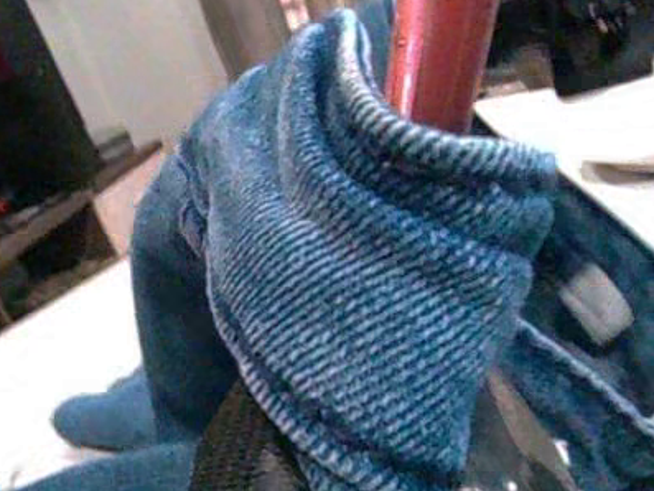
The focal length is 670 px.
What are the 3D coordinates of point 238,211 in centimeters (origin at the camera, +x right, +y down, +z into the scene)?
(-0.9, -0.3, 7.0)

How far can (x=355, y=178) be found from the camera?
6.1 cm

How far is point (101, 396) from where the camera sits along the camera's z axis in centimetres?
40.3

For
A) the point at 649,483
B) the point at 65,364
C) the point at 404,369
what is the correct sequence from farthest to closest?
the point at 65,364
the point at 649,483
the point at 404,369

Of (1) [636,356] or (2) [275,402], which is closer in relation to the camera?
(2) [275,402]

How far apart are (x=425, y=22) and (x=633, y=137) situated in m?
0.46

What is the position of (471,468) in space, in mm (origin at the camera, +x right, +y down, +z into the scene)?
(14, 21, 63)

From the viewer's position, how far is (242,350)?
0.06 m

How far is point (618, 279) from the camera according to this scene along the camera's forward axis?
22.5 centimetres

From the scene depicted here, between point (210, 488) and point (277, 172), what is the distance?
1.27 inches

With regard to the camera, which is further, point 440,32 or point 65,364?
point 65,364

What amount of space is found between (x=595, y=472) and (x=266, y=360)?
5.86 inches

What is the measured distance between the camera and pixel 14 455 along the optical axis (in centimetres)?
44.1

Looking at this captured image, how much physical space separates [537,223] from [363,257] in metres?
0.02

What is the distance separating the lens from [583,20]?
0.20 m

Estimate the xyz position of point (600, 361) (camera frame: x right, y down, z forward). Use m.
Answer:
(0.088, 0.038, 0.219)

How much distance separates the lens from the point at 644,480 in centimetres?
18.5

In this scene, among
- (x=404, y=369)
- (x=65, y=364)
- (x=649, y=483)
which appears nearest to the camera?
(x=404, y=369)

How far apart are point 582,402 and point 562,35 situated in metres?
0.11

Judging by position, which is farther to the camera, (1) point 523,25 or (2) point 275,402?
(1) point 523,25

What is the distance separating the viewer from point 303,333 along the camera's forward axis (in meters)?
0.06

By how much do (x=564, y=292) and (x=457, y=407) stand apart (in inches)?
7.21

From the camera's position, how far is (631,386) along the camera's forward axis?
8.45 inches
